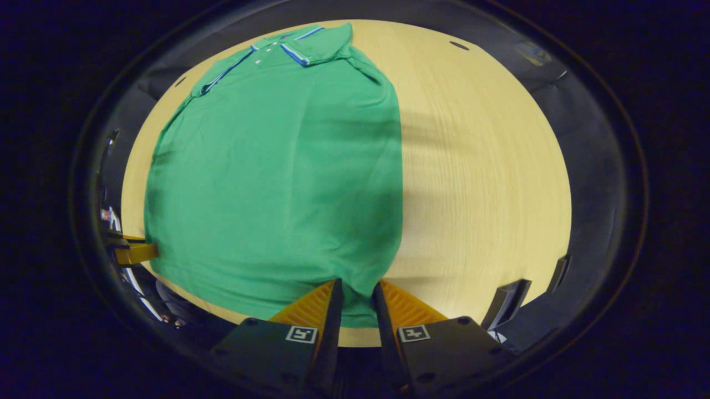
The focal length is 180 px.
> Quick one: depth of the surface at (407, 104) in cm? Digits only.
15.4
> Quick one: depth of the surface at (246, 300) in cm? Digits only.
13.7
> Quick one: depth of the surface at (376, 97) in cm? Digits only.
15.1
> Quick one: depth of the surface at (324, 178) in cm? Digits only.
14.7
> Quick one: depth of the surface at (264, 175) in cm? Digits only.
14.7
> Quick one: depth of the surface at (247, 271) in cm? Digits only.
14.0
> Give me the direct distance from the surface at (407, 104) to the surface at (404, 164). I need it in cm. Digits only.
8.1
